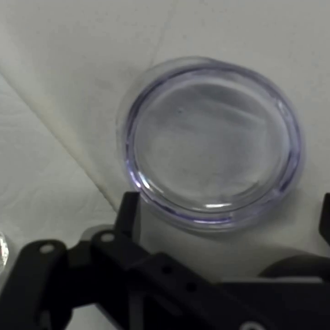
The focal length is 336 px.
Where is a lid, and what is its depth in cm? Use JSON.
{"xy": [212, 141], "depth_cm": 15.8}
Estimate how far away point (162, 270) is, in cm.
9.1
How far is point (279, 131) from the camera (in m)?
0.155
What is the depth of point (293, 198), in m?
0.169
